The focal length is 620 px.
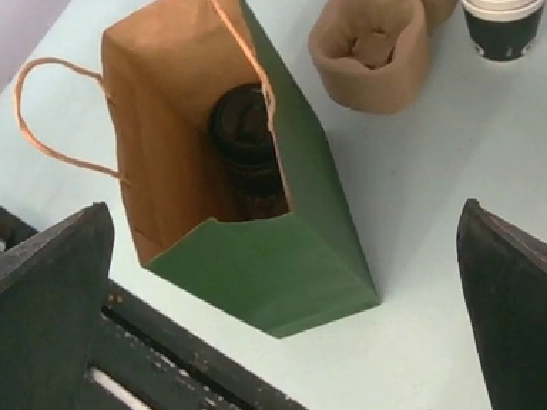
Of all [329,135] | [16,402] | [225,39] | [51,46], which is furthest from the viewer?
[51,46]

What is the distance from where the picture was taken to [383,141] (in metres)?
0.665

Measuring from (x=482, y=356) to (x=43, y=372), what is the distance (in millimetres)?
88

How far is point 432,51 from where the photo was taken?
685 millimetres

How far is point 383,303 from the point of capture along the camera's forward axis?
0.605m

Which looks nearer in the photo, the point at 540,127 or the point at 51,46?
the point at 540,127

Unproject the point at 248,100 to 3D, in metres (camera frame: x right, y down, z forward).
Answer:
(-0.023, -0.098, 0.566)

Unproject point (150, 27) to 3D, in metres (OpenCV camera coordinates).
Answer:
(-0.100, -0.145, 0.492)

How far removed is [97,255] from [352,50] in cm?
53.6

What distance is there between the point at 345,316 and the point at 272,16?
397mm

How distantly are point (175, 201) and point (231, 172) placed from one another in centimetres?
11.1

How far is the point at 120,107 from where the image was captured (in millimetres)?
469

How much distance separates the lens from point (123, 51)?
0.500m

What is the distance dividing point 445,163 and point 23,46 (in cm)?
69.0

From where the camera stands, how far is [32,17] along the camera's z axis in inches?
37.32

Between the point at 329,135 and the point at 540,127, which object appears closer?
the point at 540,127

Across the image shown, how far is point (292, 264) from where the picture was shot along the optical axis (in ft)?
1.468

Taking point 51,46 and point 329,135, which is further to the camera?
point 51,46

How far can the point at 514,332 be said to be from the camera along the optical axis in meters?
0.114

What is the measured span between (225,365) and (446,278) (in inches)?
9.35

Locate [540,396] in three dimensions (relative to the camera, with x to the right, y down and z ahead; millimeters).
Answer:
(44, 32, 103)

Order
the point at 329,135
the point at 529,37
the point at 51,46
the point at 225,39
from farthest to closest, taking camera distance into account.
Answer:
1. the point at 51,46
2. the point at 329,135
3. the point at 529,37
4. the point at 225,39

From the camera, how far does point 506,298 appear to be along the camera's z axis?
11.7 cm
